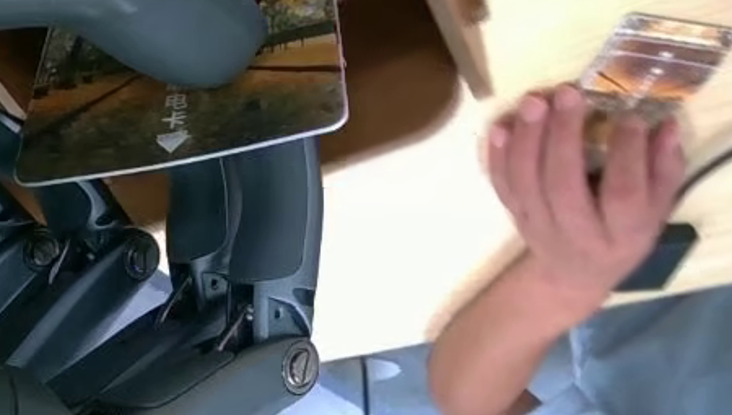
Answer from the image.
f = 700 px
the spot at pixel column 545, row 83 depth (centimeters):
33.6
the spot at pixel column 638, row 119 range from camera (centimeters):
34.2
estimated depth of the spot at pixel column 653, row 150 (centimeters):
33.8
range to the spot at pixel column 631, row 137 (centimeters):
33.6
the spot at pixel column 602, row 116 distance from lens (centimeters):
35.2
